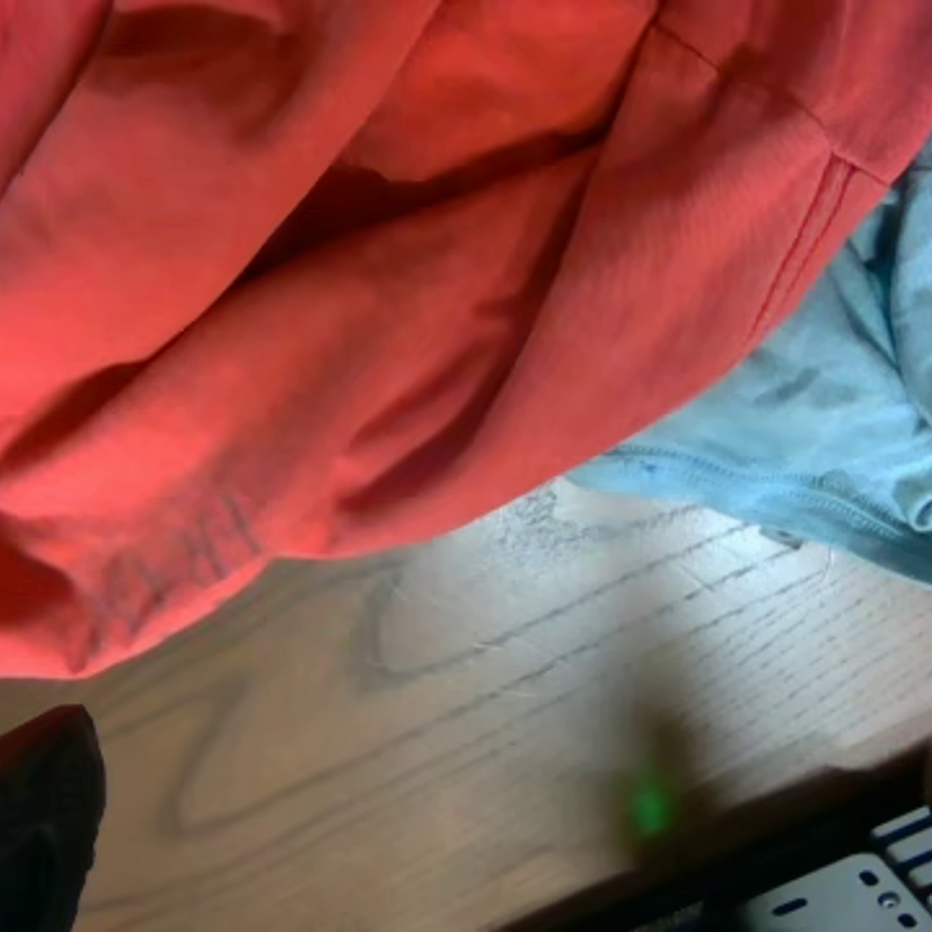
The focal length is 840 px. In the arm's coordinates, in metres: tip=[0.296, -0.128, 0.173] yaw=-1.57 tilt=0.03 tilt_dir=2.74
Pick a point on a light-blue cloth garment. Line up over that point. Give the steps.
Light-blue cloth garment: pixel (868, 441)
Going straight down, the gripper lands at: (517, 367)
Gap right in the picture ≈ 0.110 m
Gap up in the picture ≈ -0.036 m
Picture right, in the arm's axes = (cos(yaw), sin(yaw)) = (cos(-1.57), sin(-1.57)) = (0.001, -1.000)
Picture up, in the arm's axes = (-sin(yaw), cos(yaw)) = (1.000, 0.001)
Move = gap right · picture right + gap up · picture up = 0.110 · (0.001, -1.000) + (-0.036) · (1.000, 0.001) = (-0.036, -0.110) m
New position = tip + move = (0.296, -0.128) + (-0.036, -0.110) = (0.260, -0.238) m
Length of the move = √((-0.036)² + (-0.110)²) = 0.116 m
Lined up already (within 0.02 m)? 0.116 ≥ 0.02, so no
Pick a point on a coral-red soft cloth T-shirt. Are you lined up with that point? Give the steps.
Coral-red soft cloth T-shirt: pixel (190, 286)
Going straight down, the gripper lands at: (517, 367)
Gap right in the picture ≈ -0.088 m
Gap up in the picture ≈ 0.017 m
Picture right, in the arm's axes = (cos(yaw), sin(yaw)) = (cos(-1.57), sin(-1.57)) = (0.001, -1.000)
Picture up, in the arm's axes = (-sin(yaw), cos(yaw)) = (1.000, 0.001)
Move = gap right · picture right + gap up · picture up = -0.088 · (0.001, -1.000) + 0.017 · (1.000, 0.001) = (0.017, 0.088) m
New position = tip + move = (0.296, -0.128) + (0.017, 0.088) = (0.313, -0.040) m
Length of the move = √(0.017² + 0.088²) = 0.090 m
Lined up (within 0.02 m)? 0.090 ≥ 0.02, so no
